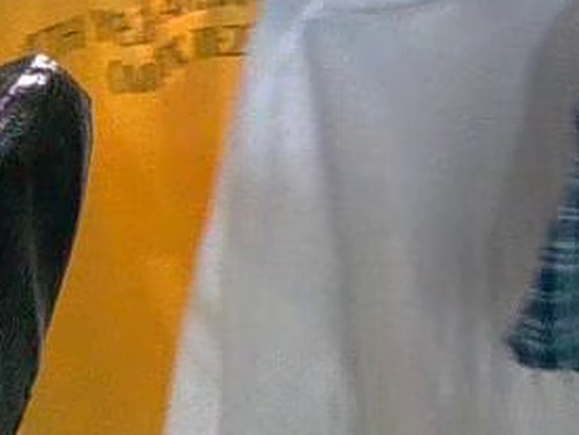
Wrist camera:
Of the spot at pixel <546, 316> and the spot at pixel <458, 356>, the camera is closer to the spot at pixel <546, 316>.
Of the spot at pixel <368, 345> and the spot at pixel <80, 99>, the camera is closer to the spot at pixel <80, 99>.
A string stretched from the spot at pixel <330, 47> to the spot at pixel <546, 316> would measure 5.9 inches.
